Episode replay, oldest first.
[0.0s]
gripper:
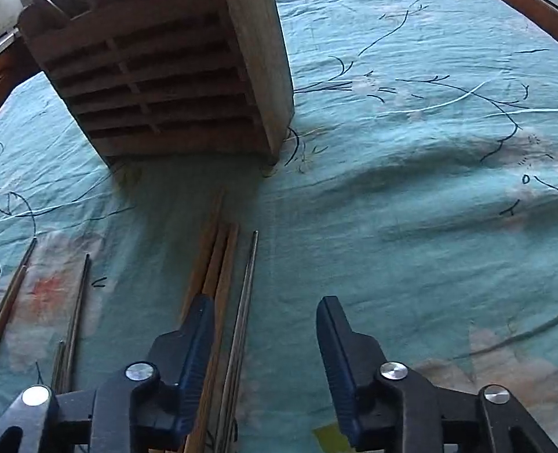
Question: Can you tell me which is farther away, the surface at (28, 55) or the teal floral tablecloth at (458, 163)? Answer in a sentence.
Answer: Of the pair the surface at (28, 55) and the teal floral tablecloth at (458, 163), the one farther out is the surface at (28, 55).

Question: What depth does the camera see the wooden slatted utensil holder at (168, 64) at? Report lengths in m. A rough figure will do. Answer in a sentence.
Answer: The z-distance from the camera to the wooden slatted utensil holder at (168, 64) is 0.17 metres.

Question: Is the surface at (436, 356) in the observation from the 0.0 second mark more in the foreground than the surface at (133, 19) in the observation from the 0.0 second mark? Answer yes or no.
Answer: yes

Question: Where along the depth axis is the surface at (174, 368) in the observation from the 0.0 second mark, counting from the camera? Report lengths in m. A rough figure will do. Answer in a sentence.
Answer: The z-distance from the camera to the surface at (174, 368) in the observation from the 0.0 second mark is 0.08 metres.

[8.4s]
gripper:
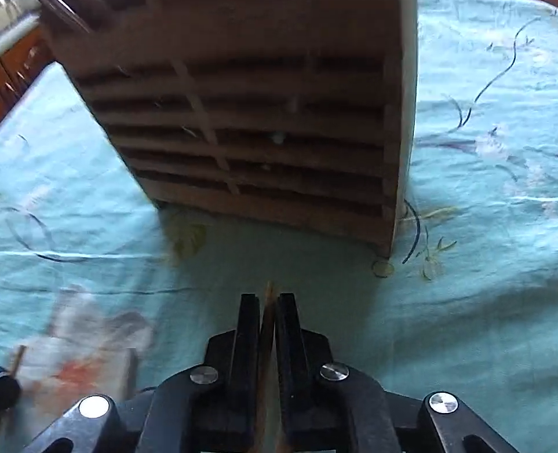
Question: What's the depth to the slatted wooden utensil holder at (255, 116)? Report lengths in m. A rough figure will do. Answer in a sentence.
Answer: By my estimate, the slatted wooden utensil holder at (255, 116) is 0.12 metres from the camera.

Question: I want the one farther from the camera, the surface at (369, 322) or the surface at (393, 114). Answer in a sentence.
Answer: Given the surface at (369, 322) and the surface at (393, 114), the farther one from the lens is the surface at (369, 322).

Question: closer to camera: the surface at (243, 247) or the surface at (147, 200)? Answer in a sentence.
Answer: Depth-wise, of the surface at (243, 247) and the surface at (147, 200), the nearer is the surface at (243, 247).

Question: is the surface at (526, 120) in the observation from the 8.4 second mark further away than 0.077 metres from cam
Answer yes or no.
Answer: yes

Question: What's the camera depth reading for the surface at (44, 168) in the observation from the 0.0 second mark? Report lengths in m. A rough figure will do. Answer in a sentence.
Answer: The z-distance from the camera to the surface at (44, 168) in the observation from the 0.0 second mark is 0.27 metres.

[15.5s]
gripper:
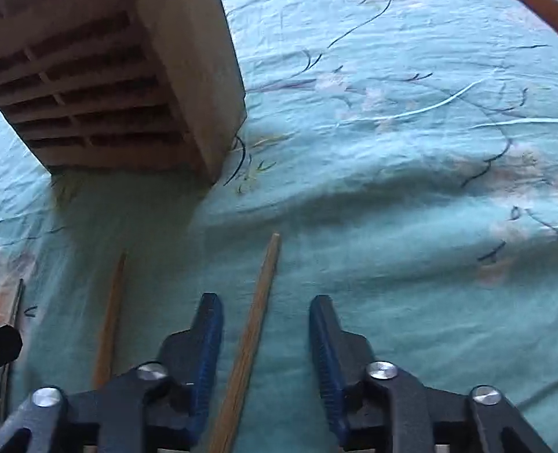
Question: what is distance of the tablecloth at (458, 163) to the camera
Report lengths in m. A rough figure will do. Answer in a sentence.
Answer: The tablecloth at (458, 163) appears at a camera distance of 0.15 metres.

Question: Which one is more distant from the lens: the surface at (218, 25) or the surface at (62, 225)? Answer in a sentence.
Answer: When the surface at (218, 25) and the surface at (62, 225) are compared by camera distance, the farther is the surface at (62, 225).

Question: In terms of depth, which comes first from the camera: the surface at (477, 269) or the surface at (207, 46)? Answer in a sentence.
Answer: Between the surface at (477, 269) and the surface at (207, 46), the lens is nearest to the surface at (477, 269).

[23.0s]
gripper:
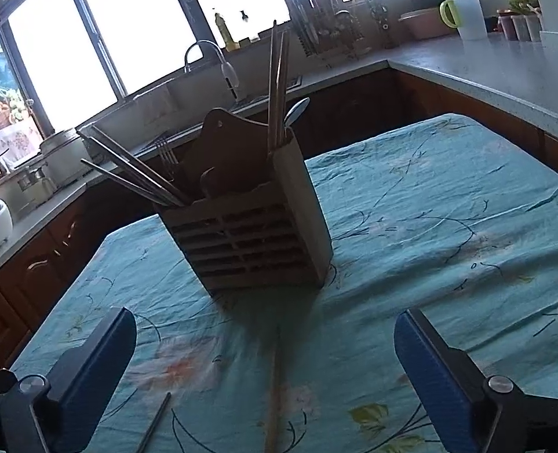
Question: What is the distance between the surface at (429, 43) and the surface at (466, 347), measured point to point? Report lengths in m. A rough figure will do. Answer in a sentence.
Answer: distance from the surface at (429, 43) to the surface at (466, 347) is roughly 1.38 metres

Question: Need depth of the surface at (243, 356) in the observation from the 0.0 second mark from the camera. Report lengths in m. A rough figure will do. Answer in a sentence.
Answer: The surface at (243, 356) in the observation from the 0.0 second mark is at a depth of 0.14 metres.

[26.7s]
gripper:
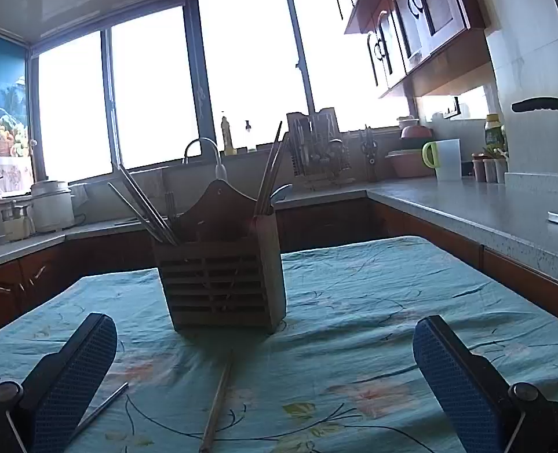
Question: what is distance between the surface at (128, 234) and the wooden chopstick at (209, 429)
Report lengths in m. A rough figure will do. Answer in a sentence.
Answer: Measured in 3D, the distance from the surface at (128, 234) to the wooden chopstick at (209, 429) is 1.41 metres.

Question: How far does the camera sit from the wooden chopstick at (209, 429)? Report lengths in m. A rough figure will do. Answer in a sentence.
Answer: By my estimate, the wooden chopstick at (209, 429) is 0.24 metres from the camera.

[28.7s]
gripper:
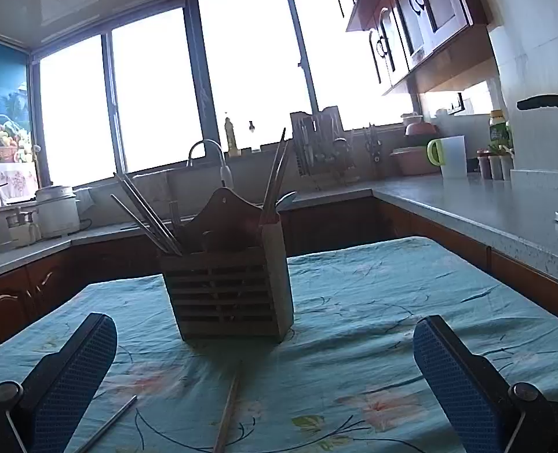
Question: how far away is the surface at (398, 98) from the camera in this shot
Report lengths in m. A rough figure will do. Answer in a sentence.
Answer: Along the camera's viewing axis, the surface at (398, 98) is 2.04 metres out.

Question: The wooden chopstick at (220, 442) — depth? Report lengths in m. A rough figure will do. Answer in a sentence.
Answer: From where the picture was taken, the wooden chopstick at (220, 442) is about 0.24 metres away.

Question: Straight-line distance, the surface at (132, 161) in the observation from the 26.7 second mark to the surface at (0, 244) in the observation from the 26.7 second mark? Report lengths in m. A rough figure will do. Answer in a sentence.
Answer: The 3D distance between the surface at (132, 161) in the observation from the 26.7 second mark and the surface at (0, 244) in the observation from the 26.7 second mark comes to 1.04 metres.

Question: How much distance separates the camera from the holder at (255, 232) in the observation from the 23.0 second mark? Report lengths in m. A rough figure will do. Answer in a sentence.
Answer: The camera is separated from the holder at (255, 232) in the observation from the 23.0 second mark by 0.33 metres.

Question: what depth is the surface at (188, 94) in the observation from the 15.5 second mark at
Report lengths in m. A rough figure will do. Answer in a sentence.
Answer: The image puts the surface at (188, 94) in the observation from the 15.5 second mark at a depth of 0.14 metres.

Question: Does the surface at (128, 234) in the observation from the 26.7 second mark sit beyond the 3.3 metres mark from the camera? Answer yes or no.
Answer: no

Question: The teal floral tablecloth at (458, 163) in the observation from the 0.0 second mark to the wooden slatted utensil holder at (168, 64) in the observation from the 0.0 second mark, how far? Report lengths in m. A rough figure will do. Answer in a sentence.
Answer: A string stretched from the teal floral tablecloth at (458, 163) in the observation from the 0.0 second mark to the wooden slatted utensil holder at (168, 64) in the observation from the 0.0 second mark would measure 0.16 metres.

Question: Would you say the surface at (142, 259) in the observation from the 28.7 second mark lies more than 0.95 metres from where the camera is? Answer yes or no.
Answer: yes

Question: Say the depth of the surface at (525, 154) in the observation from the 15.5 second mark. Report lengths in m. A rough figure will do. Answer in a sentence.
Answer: The distance from the camera to the surface at (525, 154) in the observation from the 15.5 second mark is 0.15 metres.

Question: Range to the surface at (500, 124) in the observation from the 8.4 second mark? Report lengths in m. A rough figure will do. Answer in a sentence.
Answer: Relative to the camera, the surface at (500, 124) in the observation from the 8.4 second mark sits at a depth of 0.19 metres.

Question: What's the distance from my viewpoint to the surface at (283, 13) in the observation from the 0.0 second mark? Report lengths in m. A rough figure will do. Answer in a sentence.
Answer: The surface at (283, 13) in the observation from the 0.0 second mark has a depth from the camera of 0.37 metres.

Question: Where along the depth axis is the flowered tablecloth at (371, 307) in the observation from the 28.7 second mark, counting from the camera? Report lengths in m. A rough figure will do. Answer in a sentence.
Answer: Looking through the camera, the flowered tablecloth at (371, 307) in the observation from the 28.7 second mark is about 0.44 metres away.

